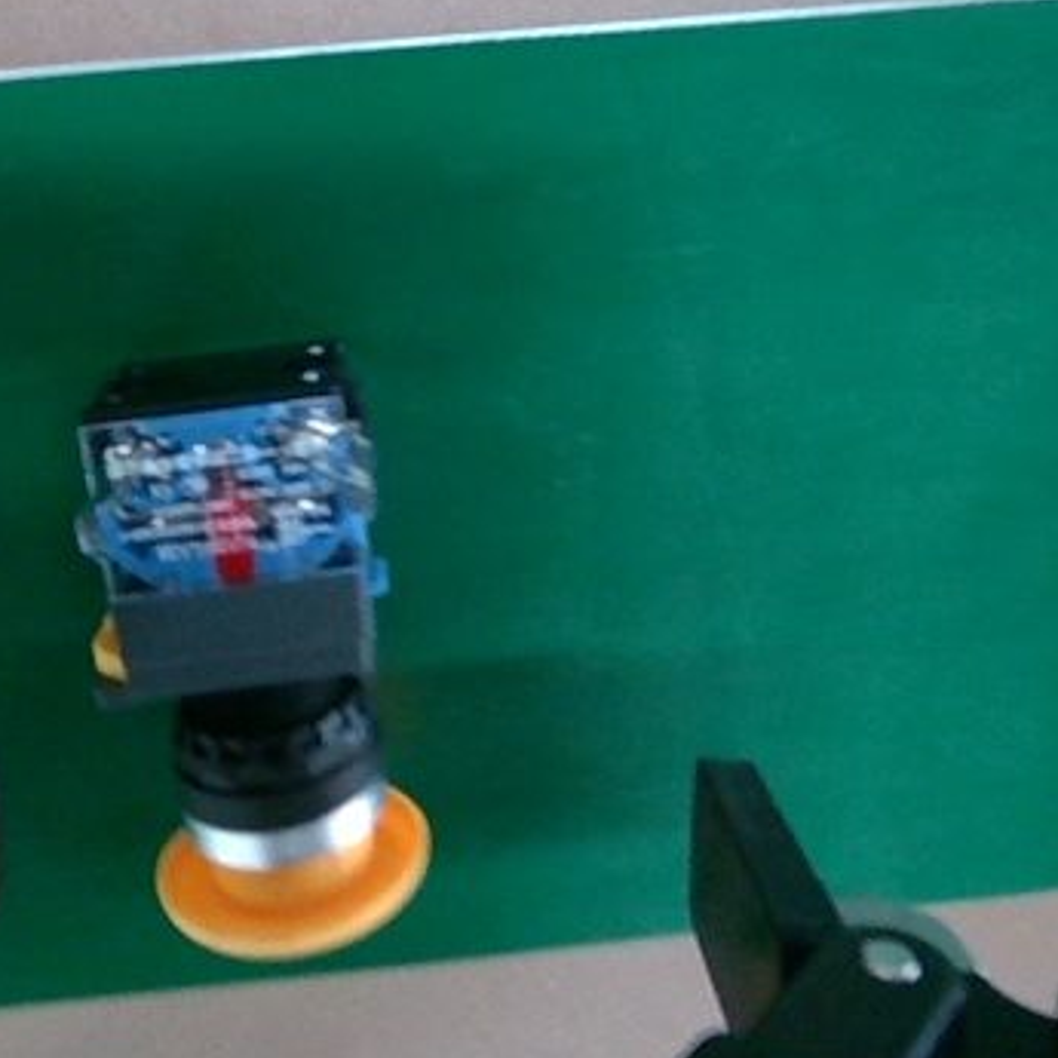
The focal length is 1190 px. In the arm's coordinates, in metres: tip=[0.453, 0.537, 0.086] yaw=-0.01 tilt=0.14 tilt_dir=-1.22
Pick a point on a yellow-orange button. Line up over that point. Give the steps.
Yellow-orange button: pixel (295, 884)
Where the gripper would land: (355, 789)
Offset right in the picture ≈ -0.008 m
Offset up in the picture ≈ -0.010 m
Picture right, in the arm's axes = (cos(yaw), sin(yaw)) = (cos(-0.01), sin(-0.01)) = (1.000, -0.010)
Picture up, in the arm's axes = (-sin(yaw), cos(yaw)) = (0.010, 1.000)
Move = offset right × picture right + offset up × picture up = -0.008 × (1.000, -0.010) + (-0.010) × (0.010, 1.000) = (-0.008, -0.010) m
New position = tip + move = (0.453, 0.537) + (-0.008, -0.010) = (0.445, 0.527) m
Length of the move = √((-0.008)² + (-0.010)²) = 0.013 m
Lined up before moving (within 0.02 m)? 0.013 < 0.02, so yes
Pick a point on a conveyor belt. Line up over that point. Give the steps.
Conveyor belt: pixel (826, 415)
Where the gripper would land: (355, 789)
Offset right in the picture ≈ 0.073 m
Offset up in the picture ≈ 0.045 m
Picture right, in the arm's axes = (cos(yaw), sin(yaw)) = (cos(-0.01), sin(-0.01)) = (1.000, -0.010)
Picture up, in the arm's axes = (-sin(yaw), cos(yaw)) = (0.010, 1.000)
Move = offset right × picture right + offset up × picture up = 0.073 × (1.000, -0.010) + 0.045 × (0.010, 1.000) = (0.073, 0.044) m
New position = tip + move = (0.453, 0.537) + (0.073, 0.044) = (0.526, 0.581) m
Length of the move = √(0.073² + 0.044²) = 0.085 m
Lined up before moving (within 0.02 m)? 0.085 ≥ 0.02, so no
